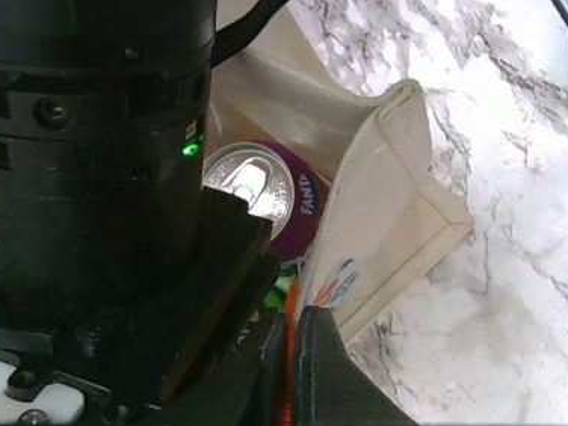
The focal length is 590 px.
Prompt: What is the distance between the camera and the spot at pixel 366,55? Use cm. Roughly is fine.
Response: Its depth is about 41 cm.

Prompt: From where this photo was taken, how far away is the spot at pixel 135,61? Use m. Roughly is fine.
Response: Approximately 0.10 m.

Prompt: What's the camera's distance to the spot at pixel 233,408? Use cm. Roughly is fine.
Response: It's about 8 cm away.

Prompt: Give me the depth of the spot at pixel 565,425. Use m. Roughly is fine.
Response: Depth: 0.32 m.

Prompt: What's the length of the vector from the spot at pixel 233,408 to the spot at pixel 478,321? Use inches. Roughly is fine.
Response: My estimate is 12 in.

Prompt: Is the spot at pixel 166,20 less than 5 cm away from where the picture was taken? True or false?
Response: False

